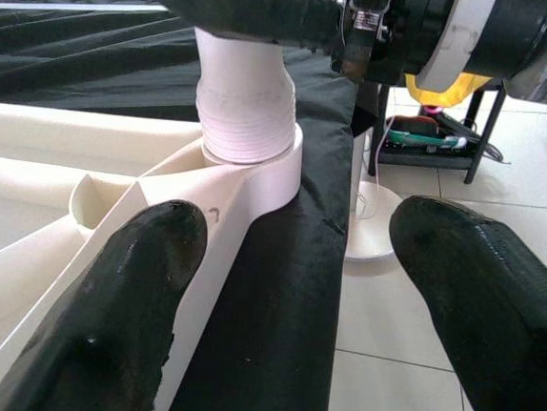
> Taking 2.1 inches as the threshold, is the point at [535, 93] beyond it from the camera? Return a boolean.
True
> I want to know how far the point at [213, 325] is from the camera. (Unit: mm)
195 millimetres, roughly.
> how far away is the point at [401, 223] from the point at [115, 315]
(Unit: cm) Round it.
It comes to 7 centimetres.
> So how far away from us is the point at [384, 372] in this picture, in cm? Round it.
Looks like 81 centimetres.
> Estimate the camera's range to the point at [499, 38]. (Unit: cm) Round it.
Maybe 12 centimetres.
